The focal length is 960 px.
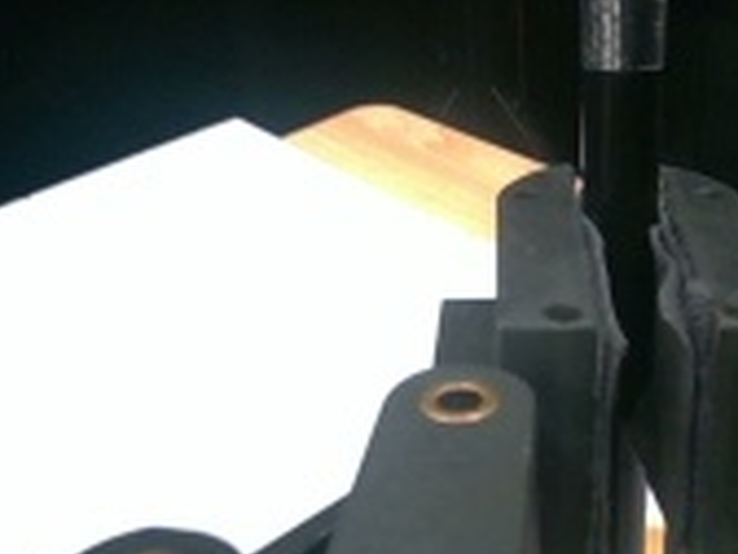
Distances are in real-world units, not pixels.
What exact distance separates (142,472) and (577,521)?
279mm

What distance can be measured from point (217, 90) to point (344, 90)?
20.3cm

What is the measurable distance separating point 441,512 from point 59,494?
0.300m

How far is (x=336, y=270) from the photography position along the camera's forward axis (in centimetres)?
43.0

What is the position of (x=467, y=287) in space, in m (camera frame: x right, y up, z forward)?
(0.043, -0.004, 0.408)

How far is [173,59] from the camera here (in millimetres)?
1136

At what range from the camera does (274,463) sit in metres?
0.336

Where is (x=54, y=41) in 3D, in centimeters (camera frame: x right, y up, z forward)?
(-31.8, 24.5, 103.2)

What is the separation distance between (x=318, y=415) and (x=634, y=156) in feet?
0.893

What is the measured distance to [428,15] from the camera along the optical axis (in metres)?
1.375

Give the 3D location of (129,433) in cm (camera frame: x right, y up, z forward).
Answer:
(-8.1, -5.3, 35.8)

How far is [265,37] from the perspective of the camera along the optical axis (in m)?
1.206

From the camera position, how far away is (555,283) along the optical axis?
83 millimetres

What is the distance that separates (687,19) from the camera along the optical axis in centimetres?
142.3

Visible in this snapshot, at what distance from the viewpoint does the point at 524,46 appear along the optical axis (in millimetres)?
1455

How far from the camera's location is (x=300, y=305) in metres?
0.410

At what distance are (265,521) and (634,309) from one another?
0.239 m
